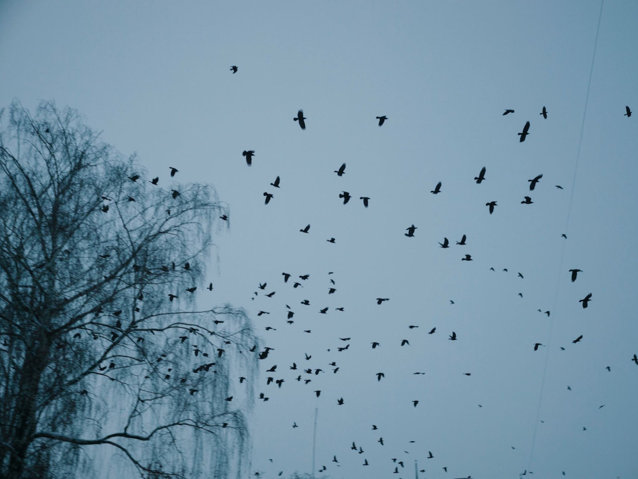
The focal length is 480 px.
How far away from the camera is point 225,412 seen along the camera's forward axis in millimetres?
11031

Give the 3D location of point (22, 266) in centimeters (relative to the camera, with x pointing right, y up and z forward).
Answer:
(-612, -56, 1009)

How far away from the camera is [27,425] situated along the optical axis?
30.1ft

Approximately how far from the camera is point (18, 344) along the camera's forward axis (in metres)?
9.54

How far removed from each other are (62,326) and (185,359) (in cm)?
266

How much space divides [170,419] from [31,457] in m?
2.65

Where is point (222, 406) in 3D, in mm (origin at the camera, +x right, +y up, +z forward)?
(-2208, -3848, 11064)

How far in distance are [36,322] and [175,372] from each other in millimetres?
2980

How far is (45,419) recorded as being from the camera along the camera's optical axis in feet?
31.2

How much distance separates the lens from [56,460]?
9242 mm

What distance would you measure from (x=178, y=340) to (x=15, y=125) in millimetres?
6143

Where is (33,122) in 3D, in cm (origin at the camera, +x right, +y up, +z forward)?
(-654, 269, 1120)

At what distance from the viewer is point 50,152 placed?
1104 centimetres

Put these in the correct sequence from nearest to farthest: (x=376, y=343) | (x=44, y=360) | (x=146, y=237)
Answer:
1. (x=44, y=360)
2. (x=146, y=237)
3. (x=376, y=343)

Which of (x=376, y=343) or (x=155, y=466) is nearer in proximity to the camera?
(x=155, y=466)

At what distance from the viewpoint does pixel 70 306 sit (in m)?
10.3

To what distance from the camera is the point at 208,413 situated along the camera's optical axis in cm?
1089

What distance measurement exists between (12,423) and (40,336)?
1590 millimetres

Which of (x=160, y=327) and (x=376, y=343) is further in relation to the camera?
(x=376, y=343)

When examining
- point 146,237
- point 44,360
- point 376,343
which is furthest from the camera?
point 376,343

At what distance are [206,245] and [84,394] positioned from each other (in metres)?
4.27

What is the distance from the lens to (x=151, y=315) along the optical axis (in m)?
11.0
